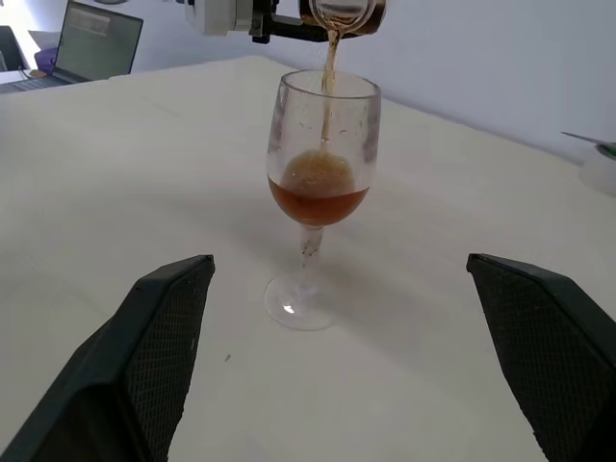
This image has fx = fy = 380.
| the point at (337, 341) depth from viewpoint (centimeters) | 30 |
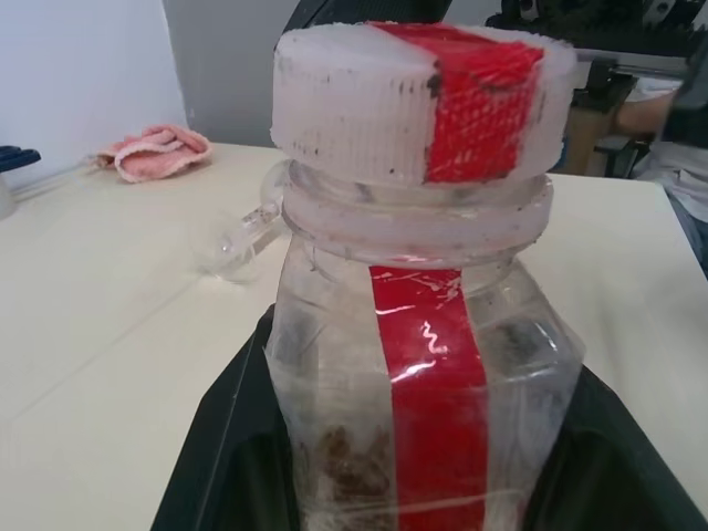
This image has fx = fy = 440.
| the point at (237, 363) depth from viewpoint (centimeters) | 7 |
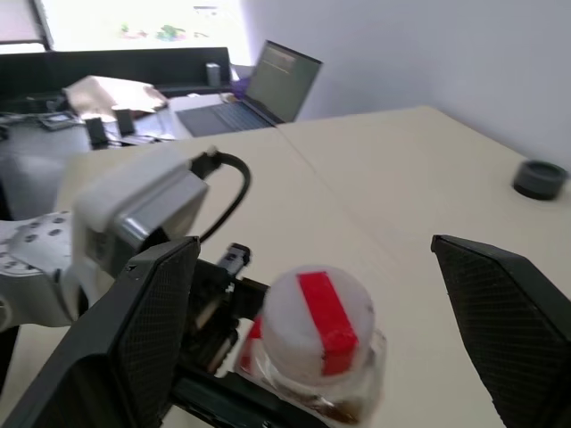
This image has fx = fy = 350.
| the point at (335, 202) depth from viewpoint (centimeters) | 51 |
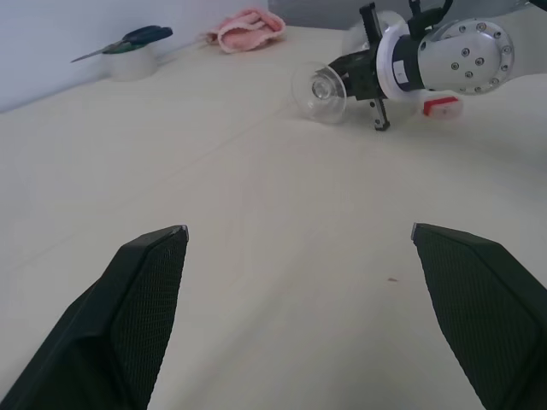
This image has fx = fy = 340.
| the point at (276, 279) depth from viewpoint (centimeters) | 23 |
